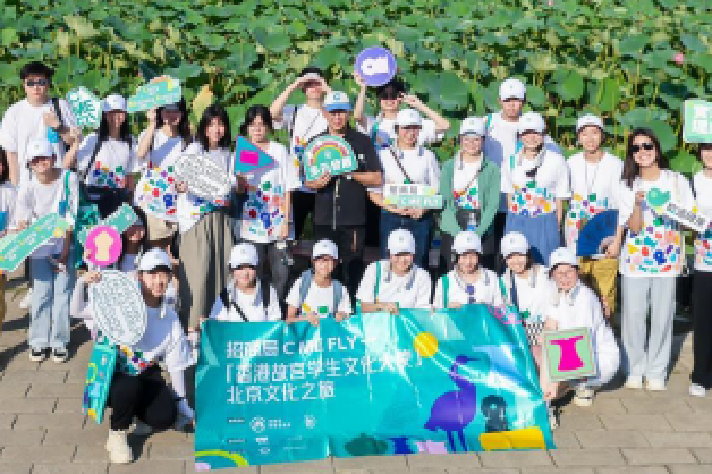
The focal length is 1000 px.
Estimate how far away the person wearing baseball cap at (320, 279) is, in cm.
448.0
